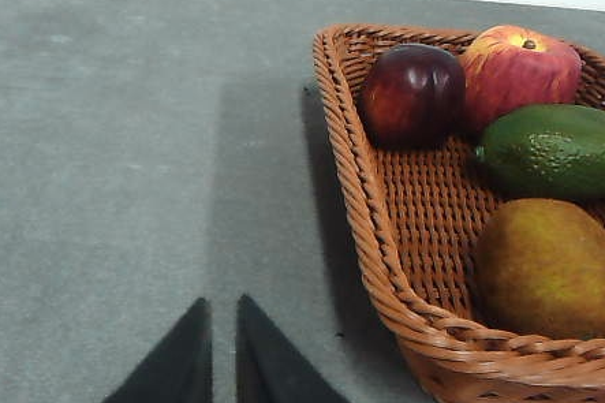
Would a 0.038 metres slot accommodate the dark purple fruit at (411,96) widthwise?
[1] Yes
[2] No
[2] No
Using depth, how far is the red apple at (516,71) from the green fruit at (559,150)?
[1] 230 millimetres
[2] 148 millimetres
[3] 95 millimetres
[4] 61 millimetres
[4] 61 millimetres
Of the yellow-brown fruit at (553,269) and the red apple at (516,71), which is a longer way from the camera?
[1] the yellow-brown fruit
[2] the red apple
[2] the red apple
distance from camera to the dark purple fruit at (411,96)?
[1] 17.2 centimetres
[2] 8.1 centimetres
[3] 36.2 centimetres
[3] 36.2 centimetres
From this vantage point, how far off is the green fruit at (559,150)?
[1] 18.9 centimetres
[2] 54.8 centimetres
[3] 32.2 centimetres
[3] 32.2 centimetres
